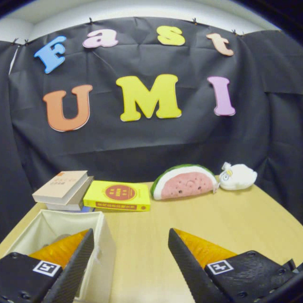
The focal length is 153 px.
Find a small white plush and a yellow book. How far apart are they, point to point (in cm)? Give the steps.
Small white plush: pixel (237, 176), depth ≈ 58.6 cm
Yellow book: pixel (118, 195), depth ≈ 59.8 cm
Gap across the image ≈ 54.5 cm
Depth gap = 59.8 - 58.6 = 1.2 cm
Total distance = sqrt(gap across the image^2 + depth gap^2) = sqrt(54.5^2 + 1.2^2) = 54.5 cm
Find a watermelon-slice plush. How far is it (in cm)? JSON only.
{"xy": [184, 182], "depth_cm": 60.1}
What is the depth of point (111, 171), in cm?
93.2
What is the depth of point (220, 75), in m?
0.709
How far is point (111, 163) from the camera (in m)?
0.918
